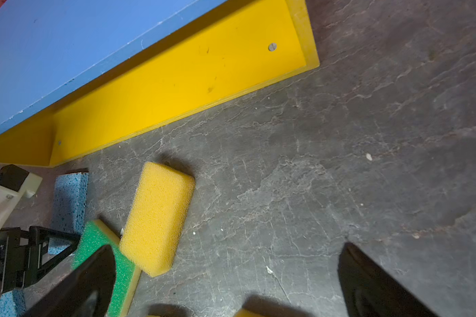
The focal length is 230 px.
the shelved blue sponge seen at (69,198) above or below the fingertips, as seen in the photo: above
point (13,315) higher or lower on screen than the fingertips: lower
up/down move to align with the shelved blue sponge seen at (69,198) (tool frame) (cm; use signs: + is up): -18.5
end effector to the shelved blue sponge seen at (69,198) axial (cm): 23.7
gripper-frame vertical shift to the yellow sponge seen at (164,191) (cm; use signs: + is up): -9.9
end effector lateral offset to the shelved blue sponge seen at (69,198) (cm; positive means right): -26.5
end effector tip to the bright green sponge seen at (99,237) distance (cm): 30.5
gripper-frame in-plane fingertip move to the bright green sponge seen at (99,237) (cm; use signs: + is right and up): [-17.8, -18.5]
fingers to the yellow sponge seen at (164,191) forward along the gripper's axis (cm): 15.5
